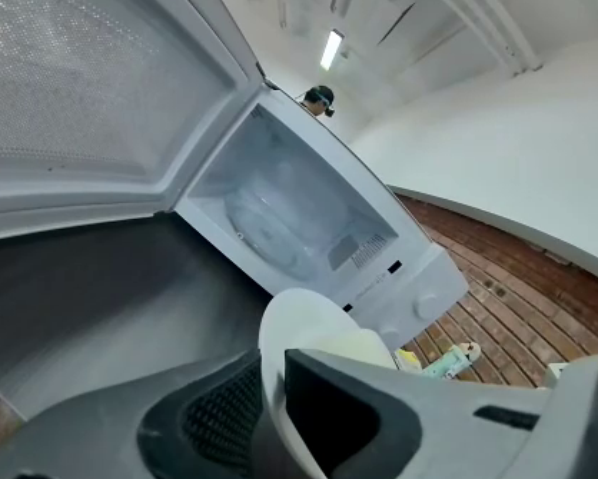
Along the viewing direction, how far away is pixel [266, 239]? Close to 43.7 cm.
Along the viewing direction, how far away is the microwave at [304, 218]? Close to 58.1 cm.
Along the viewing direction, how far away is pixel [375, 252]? Close to 34.1 cm.
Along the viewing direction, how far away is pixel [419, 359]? Close to 76.9 cm.
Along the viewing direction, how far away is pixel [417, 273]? Close to 29.8 cm.
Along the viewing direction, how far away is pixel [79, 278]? Close to 13.2 cm.
